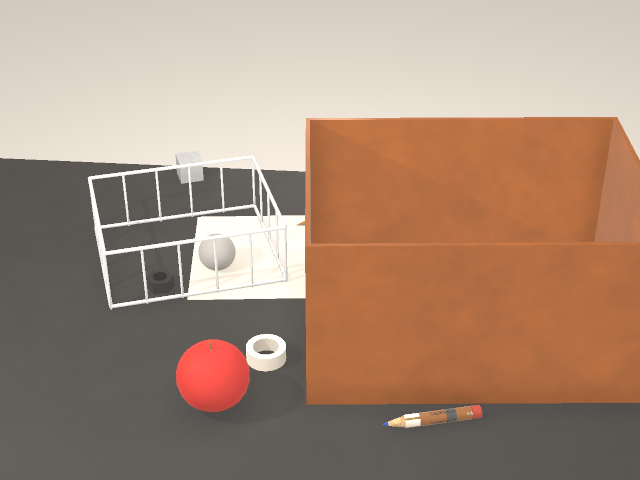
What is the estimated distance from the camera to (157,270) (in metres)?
1.473

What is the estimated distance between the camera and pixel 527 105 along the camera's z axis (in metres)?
3.354

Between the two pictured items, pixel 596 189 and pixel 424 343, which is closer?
pixel 424 343

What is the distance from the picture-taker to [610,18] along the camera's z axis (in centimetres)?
395.2

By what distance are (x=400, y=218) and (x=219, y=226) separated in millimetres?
281

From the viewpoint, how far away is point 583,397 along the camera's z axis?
4.165 ft

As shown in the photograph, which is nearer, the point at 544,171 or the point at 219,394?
the point at 219,394

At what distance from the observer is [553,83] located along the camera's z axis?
11.441 feet

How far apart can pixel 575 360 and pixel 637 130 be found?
2.126 m

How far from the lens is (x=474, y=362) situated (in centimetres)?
124.0

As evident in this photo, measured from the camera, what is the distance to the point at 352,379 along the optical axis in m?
1.252

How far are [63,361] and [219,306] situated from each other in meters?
0.214

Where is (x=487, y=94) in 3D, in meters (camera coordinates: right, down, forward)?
(0.523, -0.454, 3.419)

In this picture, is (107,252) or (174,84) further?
(174,84)

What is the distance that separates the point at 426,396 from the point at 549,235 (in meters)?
0.354

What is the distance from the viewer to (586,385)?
1260 millimetres

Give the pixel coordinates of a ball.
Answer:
[222,253]

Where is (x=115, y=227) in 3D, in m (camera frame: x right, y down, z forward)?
(-0.298, -0.018, 1.598)
